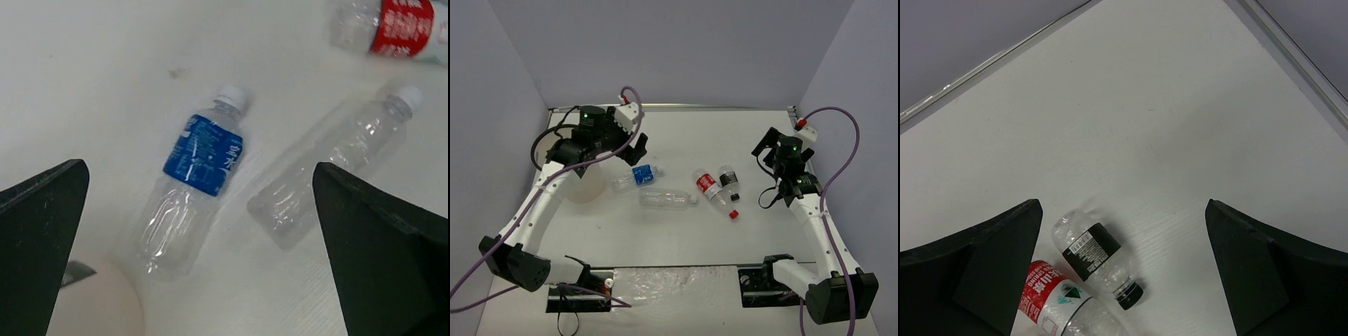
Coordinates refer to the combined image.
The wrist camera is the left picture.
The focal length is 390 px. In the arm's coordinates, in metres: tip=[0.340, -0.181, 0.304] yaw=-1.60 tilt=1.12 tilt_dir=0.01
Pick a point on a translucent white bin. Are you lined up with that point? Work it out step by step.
Translucent white bin: at (96, 318)
Where the gripper would land, going straight down: (231, 202)
Error right in the image: about -0.140 m
Error up in the image: about -0.122 m
Image right, in the arm's axes = (cos(yaw), sin(yaw)) = (cos(-1.60), sin(-1.60)) = (-0.029, -1.000)
Image up, in the arm's axes = (-sin(yaw), cos(yaw)) = (1.000, -0.029)
Move = error right * image right + error up * image up = -0.140 * (-0.029, -1.000) + (-0.122) * (1.000, -0.029) = (-0.118, 0.144) m
Target = tip + move = (0.340, -0.181) + (-0.118, 0.144) = (0.222, -0.037) m
Length of the move = sqrt((-0.118)^2 + 0.144^2) = 0.186 m
Lined up (within 0.02 m)? 0.186 >= 0.02, so no
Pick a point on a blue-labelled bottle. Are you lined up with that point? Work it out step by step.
Blue-labelled bottle: at (203, 164)
Where the gripper would land, going straight down: (231, 202)
Error right in the image: about -0.023 m
Error up in the image: about 0.033 m
Image right, in the arm's axes = (cos(yaw), sin(yaw)) = (cos(-1.60), sin(-1.60)) = (-0.029, -1.000)
Image up, in the arm's axes = (-sin(yaw), cos(yaw)) = (1.000, -0.029)
Move = error right * image right + error up * image up = -0.023 * (-0.029, -1.000) + 0.033 * (1.000, -0.029) = (0.034, 0.022) m
Target = tip + move = (0.340, -0.181) + (0.034, 0.022) = (0.374, -0.159) m
Length of the move = sqrt(0.034^2 + 0.022^2) = 0.040 m
Lined up (within 0.02 m)? 0.040 >= 0.02, so no
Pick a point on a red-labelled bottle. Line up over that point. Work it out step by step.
Red-labelled bottle: at (421, 29)
Where the gripper would land, going straight down: (231, 202)
Error right in the image: about 0.196 m
Error up in the image: about 0.166 m
Image right, in the arm's axes = (cos(yaw), sin(yaw)) = (cos(-1.60), sin(-1.60)) = (-0.029, -1.000)
Image up, in the arm's axes = (-sin(yaw), cos(yaw)) = (1.000, -0.029)
Move = error right * image right + error up * image up = 0.196 * (-0.029, -1.000) + 0.166 * (1.000, -0.029) = (0.160, -0.201) m
Target = tip + move = (0.340, -0.181) + (0.160, -0.201) = (0.500, -0.382) m
Length of the move = sqrt(0.160^2 + (-0.201)^2) = 0.257 m
Lined up before the move (within 0.02 m)? 0.257 >= 0.02, so no
